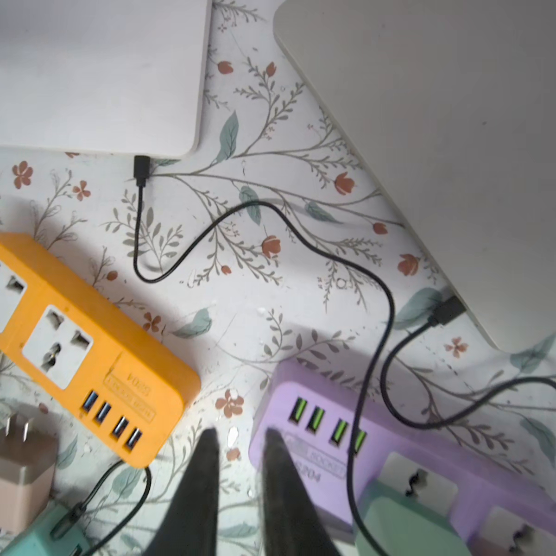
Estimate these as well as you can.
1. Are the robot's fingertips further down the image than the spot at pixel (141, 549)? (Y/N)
N.
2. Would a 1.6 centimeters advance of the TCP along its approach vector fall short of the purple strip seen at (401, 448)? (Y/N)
Y.
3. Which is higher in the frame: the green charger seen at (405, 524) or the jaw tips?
The jaw tips.
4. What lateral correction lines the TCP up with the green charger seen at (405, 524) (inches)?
Right by 2.7 inches.
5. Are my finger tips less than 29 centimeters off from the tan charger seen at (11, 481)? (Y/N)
Y.
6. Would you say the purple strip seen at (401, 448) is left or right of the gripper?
Right.
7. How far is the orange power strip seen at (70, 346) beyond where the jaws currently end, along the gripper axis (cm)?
About 7.6 centimeters.
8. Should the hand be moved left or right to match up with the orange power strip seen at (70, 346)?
Left.
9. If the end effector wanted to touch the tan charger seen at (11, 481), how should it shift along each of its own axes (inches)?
Left by 5.5 inches, down by 4.0 inches and forward by 2.0 inches.
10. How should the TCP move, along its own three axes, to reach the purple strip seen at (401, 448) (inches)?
Right by 3.0 inches, down by 2.0 inches and forward by 1.4 inches.
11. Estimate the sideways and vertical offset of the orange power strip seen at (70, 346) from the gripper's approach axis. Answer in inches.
Left by 3.8 inches and down by 1.0 inches.
